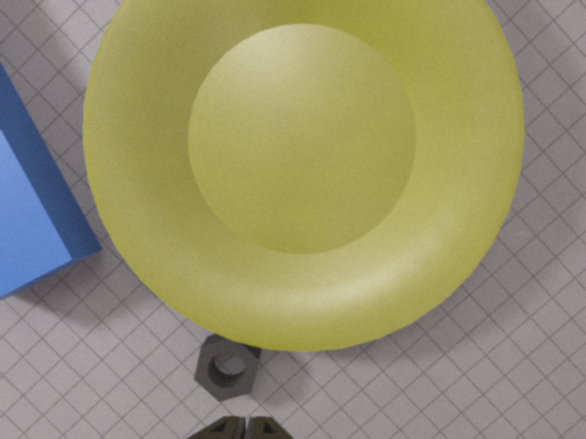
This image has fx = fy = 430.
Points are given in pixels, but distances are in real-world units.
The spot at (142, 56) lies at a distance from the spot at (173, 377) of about 14.2 centimetres.
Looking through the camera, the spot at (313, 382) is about 19.8 centimetres away.
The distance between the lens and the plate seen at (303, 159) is 18.6 centimetres.
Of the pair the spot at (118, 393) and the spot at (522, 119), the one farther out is the spot at (118, 393).
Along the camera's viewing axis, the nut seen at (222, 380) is 19.1 centimetres out.
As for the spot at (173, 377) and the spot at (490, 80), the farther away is the spot at (173, 377).
